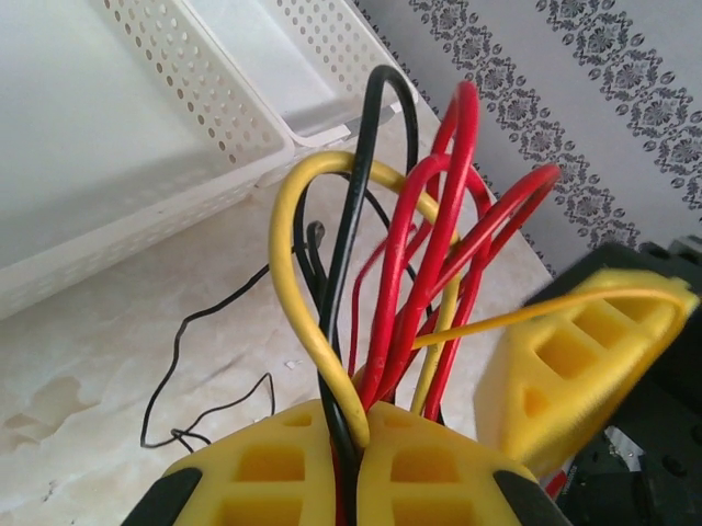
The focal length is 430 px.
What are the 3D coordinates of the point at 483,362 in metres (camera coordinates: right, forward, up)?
(0.151, 0.467, -0.104)

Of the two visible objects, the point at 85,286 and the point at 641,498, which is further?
the point at 641,498

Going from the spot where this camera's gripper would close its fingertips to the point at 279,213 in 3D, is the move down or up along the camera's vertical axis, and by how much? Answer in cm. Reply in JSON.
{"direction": "up", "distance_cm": 4.3}

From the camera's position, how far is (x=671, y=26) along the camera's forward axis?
1.655ft

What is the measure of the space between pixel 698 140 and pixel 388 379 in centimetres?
64.4

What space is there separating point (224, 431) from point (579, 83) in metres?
0.616

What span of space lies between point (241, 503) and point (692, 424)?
13.2 cm

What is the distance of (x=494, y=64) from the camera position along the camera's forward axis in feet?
2.113

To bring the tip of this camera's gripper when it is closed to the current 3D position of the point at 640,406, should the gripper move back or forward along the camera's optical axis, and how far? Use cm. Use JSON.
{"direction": "forward", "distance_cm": 4.0}

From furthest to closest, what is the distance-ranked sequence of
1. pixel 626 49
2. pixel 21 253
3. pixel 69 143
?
pixel 626 49
pixel 69 143
pixel 21 253

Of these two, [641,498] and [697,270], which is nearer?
[697,270]

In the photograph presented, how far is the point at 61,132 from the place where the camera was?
32.0 cm

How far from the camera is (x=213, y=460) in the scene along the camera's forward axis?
0.066 meters

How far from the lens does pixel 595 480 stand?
441 mm

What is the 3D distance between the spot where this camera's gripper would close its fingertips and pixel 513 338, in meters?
0.043

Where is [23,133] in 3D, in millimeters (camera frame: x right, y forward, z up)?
(-228, 304, 95)

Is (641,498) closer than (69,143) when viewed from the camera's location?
No

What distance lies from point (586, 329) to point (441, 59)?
27.19 inches

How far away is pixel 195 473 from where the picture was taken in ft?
0.206

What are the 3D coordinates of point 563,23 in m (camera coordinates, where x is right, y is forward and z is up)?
(0.294, 0.571, 0.326)

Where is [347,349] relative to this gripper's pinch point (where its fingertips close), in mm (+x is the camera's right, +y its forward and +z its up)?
(2, 281, -37)

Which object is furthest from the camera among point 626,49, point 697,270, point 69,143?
point 626,49

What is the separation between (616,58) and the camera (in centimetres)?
54.7

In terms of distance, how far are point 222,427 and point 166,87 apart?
0.963 ft

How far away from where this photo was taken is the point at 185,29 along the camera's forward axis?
1.112 feet

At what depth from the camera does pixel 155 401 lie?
27.9 centimetres

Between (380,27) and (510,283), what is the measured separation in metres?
0.491
